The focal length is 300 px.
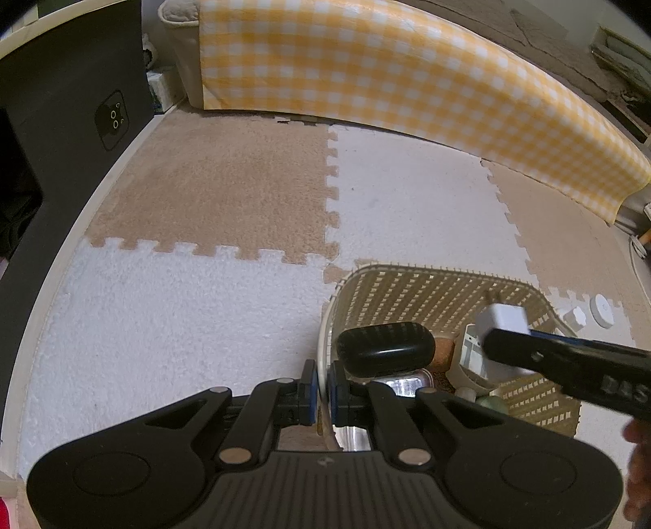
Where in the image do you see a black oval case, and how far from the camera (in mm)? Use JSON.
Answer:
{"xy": [384, 350], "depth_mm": 219}

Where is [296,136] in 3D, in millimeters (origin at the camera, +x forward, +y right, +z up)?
(416, -44, 244)

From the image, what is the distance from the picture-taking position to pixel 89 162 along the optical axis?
0.28 metres

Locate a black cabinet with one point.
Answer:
(61, 122)

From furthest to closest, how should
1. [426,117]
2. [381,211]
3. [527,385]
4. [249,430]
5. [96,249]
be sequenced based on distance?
[426,117] > [381,211] > [96,249] > [527,385] > [249,430]

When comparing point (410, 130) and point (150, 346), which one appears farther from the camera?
point (410, 130)

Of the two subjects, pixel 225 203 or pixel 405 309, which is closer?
pixel 405 309

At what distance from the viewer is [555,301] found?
33.3 cm

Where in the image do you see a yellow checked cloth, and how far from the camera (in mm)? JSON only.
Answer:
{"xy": [366, 73], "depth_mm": 358}

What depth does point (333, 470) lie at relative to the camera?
0.06 meters

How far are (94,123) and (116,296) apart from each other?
245mm

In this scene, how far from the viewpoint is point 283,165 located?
0.38 m

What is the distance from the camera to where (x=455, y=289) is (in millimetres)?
209

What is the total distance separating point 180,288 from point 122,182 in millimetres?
207

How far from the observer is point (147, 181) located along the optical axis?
32.8cm

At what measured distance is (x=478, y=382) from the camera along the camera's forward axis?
22.4 centimetres

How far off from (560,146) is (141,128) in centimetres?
75.7

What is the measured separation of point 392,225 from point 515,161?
0.37 metres

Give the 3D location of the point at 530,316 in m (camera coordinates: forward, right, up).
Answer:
(0.219, 0.178, -0.018)

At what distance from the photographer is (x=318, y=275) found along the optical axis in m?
0.29
